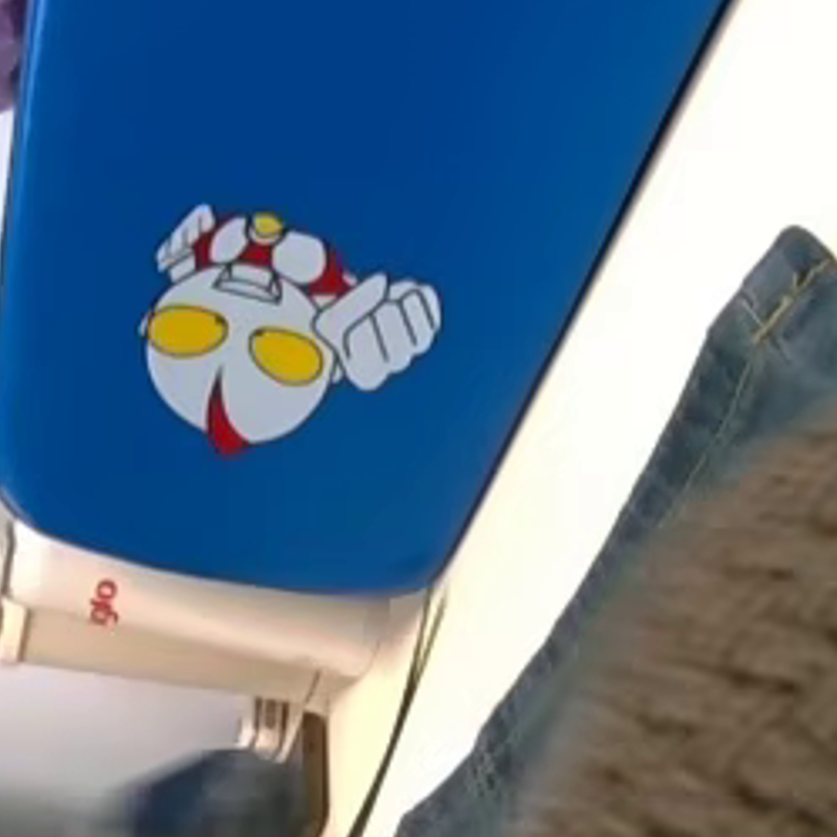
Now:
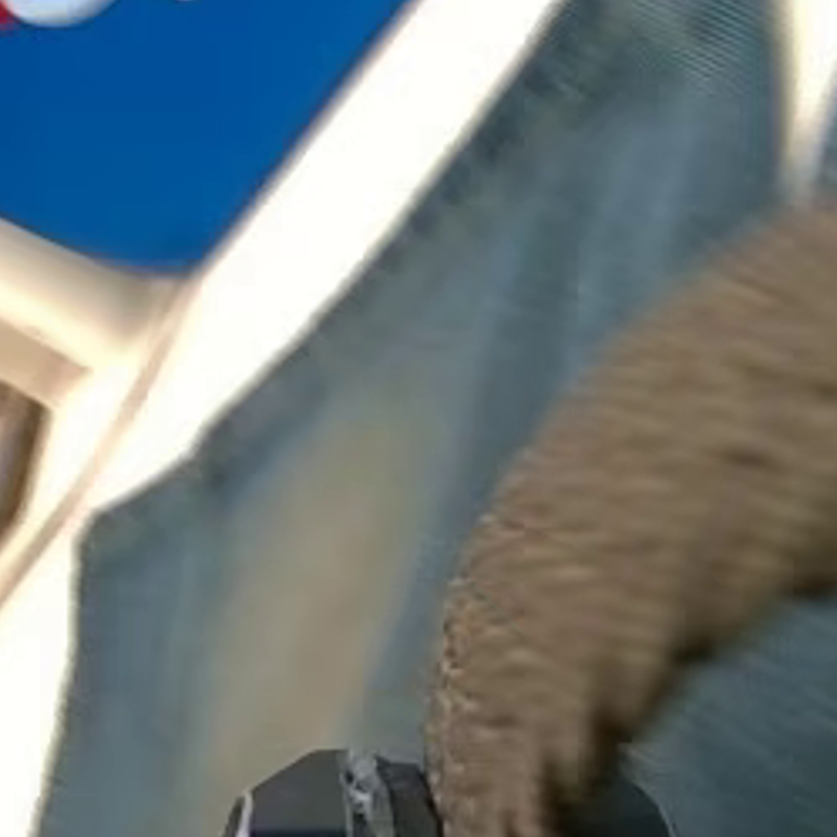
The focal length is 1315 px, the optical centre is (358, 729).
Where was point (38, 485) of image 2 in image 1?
[333, 787]
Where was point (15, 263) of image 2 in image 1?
[276, 614]
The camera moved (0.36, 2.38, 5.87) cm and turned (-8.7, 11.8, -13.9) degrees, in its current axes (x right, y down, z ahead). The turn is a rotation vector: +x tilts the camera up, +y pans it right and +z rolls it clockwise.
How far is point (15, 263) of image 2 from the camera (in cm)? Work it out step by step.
Match in image 1: (276, 614)
Lens distortion: small
Corrected for the turn = (276, 614) rotated by (8.7, -11.8, 13.9) degrees = (50, 351)
Shift in y = 351 - 263 = 88 px
Pixels from centre = 351 - 729 = -378 px
Depth = (focal length * move down - pixels from centre * move ahead) / shift = (1315 * 2.38 - (-378) * 5.87) / 88 = (3129.7 - (-2218.86)) / 88 = 5348.56 / 88 = 60.8 cm
